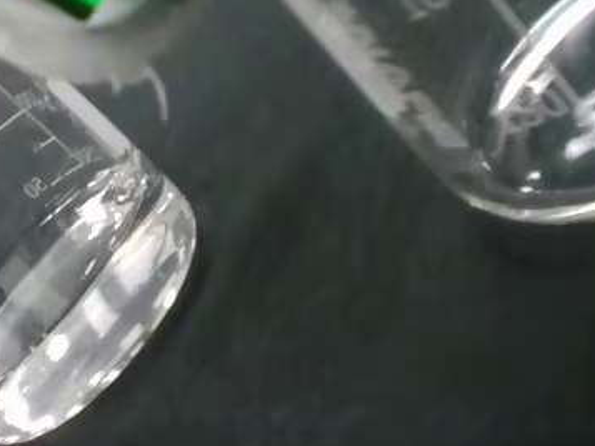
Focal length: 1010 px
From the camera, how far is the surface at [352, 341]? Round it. 14 cm.
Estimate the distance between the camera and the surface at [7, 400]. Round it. 18 cm.
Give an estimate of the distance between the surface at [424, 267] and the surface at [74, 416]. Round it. 8 cm.
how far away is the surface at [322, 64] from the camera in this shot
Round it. 22 cm.
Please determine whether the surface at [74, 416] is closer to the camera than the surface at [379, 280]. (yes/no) No.
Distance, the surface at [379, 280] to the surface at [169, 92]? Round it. 15 cm.
